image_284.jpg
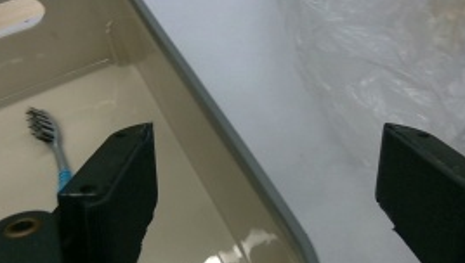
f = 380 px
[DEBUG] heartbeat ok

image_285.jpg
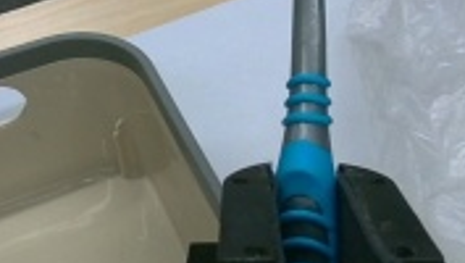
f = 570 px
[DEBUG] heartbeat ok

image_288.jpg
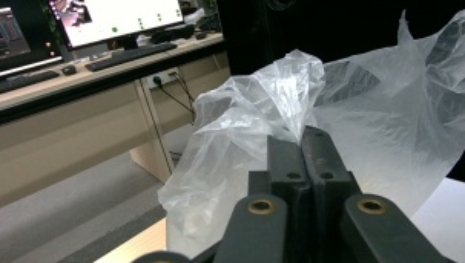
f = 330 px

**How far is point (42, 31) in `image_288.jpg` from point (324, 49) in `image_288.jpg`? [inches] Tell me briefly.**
My estimate is 53.5 inches.

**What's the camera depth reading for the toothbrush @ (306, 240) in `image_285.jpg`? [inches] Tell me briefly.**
Close to 3.9 inches.

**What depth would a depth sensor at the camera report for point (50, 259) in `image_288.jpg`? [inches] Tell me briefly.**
Around 64.4 inches.

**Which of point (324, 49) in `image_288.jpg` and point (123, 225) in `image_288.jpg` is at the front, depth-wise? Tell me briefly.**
Point (324, 49) in `image_288.jpg` sits closer.

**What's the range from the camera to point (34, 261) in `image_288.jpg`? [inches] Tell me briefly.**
That's 64.5 inches.

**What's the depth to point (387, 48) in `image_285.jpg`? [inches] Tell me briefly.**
Roughly 12.3 inches.

